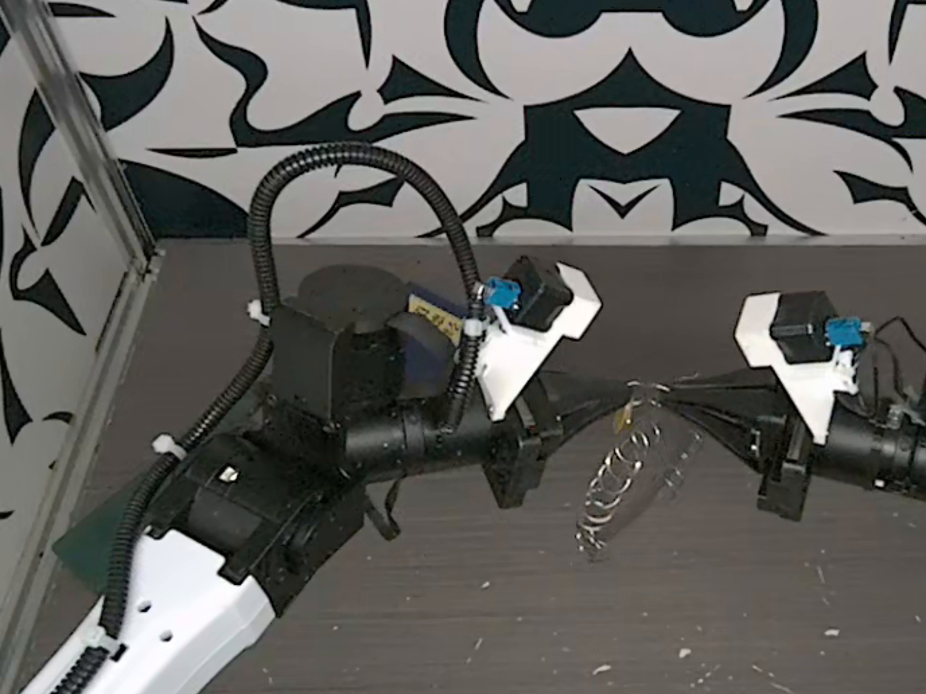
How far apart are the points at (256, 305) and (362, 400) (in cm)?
7.2
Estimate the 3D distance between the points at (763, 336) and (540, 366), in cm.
12.4
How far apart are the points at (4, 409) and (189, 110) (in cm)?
37.0
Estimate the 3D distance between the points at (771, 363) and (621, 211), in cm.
70.9
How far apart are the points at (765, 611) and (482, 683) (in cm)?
26.4
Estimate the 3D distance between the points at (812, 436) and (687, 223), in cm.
70.6
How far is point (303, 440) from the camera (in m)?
0.532
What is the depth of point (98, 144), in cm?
113.0
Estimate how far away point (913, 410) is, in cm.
59.2
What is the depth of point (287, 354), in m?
0.508
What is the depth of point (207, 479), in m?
0.504
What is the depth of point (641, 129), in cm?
115.8
